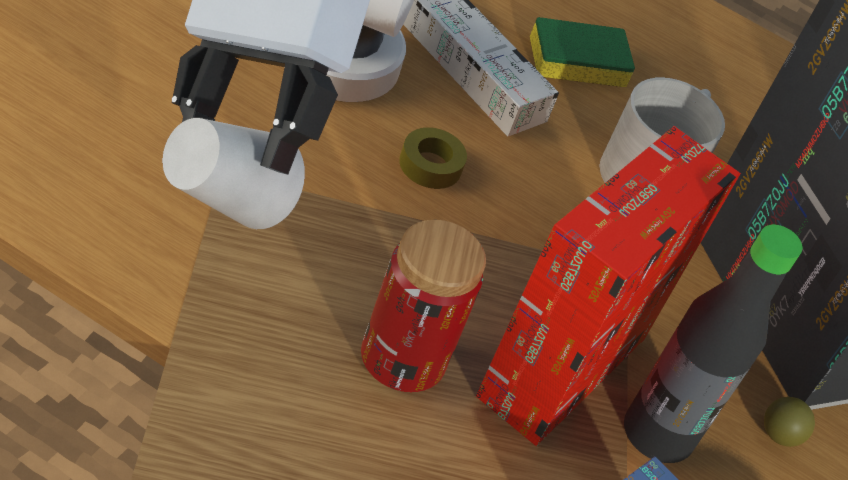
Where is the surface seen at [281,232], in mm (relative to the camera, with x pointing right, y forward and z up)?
(-117, 1167, 6)

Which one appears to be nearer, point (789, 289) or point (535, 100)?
point (789, 289)

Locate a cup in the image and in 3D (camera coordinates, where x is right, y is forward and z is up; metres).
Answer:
(231, 172), at (-0.132, 0.972, 0.046)

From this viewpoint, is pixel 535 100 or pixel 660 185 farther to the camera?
pixel 535 100

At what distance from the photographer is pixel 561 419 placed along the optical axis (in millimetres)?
1099

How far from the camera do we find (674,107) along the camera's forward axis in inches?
51.56

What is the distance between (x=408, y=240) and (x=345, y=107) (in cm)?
30.6

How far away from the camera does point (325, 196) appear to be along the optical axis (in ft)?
3.956

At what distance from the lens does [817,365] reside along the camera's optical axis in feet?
3.748

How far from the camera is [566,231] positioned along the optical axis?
0.953 m

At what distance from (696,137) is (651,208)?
0.342 meters

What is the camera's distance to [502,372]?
106.7 cm

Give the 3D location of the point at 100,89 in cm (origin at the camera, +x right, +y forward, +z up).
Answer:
(-28.0, 122.7, 13.0)

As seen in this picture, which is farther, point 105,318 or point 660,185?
point 105,318

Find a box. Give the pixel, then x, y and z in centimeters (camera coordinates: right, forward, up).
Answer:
[604, 282], at (12.1, 95.2, -2.9)

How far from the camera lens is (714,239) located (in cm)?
125.9

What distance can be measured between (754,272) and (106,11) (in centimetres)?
65.3

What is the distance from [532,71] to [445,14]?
0.102 meters

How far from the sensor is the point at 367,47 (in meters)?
1.275
